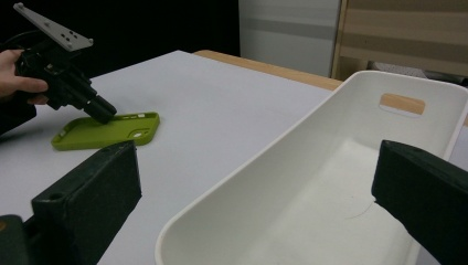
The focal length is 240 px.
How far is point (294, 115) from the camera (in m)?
0.378
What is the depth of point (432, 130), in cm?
24.2
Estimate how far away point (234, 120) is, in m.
0.379
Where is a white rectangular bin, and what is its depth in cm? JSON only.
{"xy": [289, 212], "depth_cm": 23.1}
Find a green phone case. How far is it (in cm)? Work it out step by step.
Location: (85, 135)
Edges: (54, 136), (157, 127)
Span in the image = √((157 - 54)² + (136 - 127)²) = 103 px
Actual span ≈ 16.1 cm
Depth = focal length × actual span / span in the image = 240 × 16.1 / 103 = 37.5 cm
